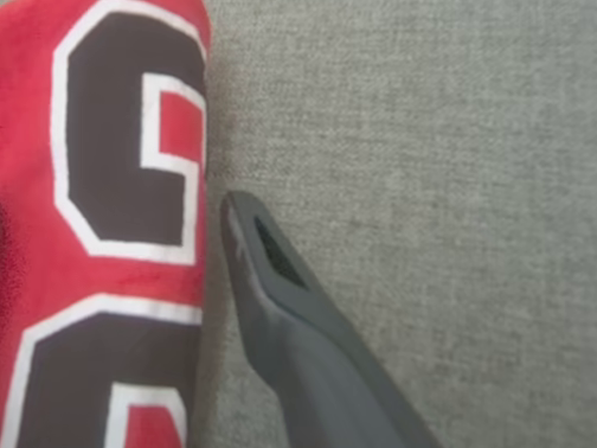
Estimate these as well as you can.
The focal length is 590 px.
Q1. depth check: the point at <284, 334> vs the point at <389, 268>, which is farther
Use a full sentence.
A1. Comparing the point at <284, 334> with the point at <389, 268>, the object at greater depth is the point at <389, 268>.

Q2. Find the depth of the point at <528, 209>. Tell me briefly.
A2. The point at <528, 209> is at a depth of 10.5 centimeters.

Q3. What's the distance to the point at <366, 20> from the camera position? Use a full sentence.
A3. Relative to the camera, the point at <366, 20> sits at a depth of 12.3 centimeters.

